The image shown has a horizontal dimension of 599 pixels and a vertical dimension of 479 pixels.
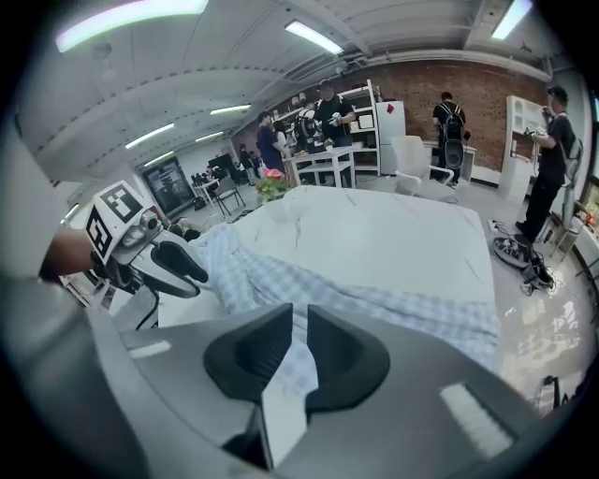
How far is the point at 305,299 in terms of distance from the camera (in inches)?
7.50

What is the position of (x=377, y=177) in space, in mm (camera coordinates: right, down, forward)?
(1619, -1268, 2736)

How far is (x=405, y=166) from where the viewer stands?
108.2 centimetres

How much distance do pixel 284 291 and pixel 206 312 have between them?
0.524 feet

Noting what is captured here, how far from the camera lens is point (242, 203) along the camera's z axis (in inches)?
132.15

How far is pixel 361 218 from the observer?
1.125 ft

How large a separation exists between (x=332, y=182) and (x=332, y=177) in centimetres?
43.4

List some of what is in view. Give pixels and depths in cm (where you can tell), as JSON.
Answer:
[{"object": "shelves", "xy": [372, 109]}, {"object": "shirt", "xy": [374, 300], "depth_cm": 16.7}]

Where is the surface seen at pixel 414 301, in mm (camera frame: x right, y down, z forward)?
(145, 87, 146)

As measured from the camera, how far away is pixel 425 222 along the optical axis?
27.0 centimetres

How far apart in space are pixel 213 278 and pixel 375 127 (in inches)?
132.89

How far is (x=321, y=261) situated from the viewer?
26.1 centimetres

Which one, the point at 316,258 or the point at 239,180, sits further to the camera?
the point at 239,180

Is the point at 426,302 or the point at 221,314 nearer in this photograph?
the point at 426,302

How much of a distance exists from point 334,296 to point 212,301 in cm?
22.0

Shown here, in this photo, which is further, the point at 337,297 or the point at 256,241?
the point at 256,241

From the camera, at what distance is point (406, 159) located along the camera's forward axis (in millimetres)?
1067

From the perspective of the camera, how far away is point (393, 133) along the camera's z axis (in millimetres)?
2090
